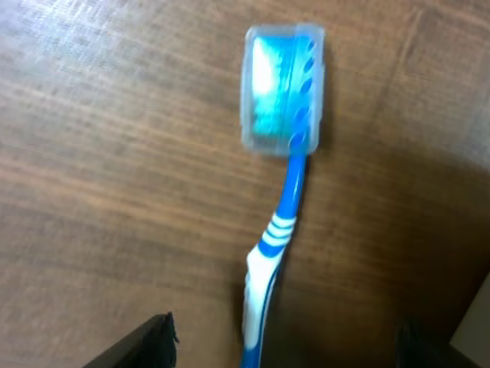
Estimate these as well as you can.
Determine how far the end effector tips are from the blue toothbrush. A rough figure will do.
7 centimeters.
